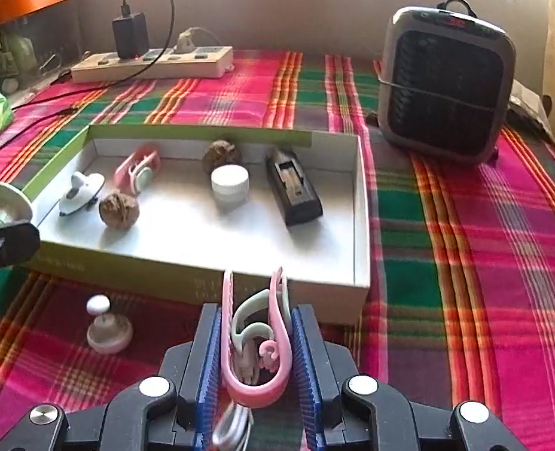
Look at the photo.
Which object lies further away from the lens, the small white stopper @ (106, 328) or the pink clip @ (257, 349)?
It's the small white stopper.
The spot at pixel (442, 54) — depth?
It's roughly 0.255m from the lens.
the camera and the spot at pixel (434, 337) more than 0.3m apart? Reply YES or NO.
NO
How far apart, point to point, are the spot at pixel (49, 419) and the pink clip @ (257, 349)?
roughly 0.069m
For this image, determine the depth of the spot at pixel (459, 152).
Looks like 0.295m.
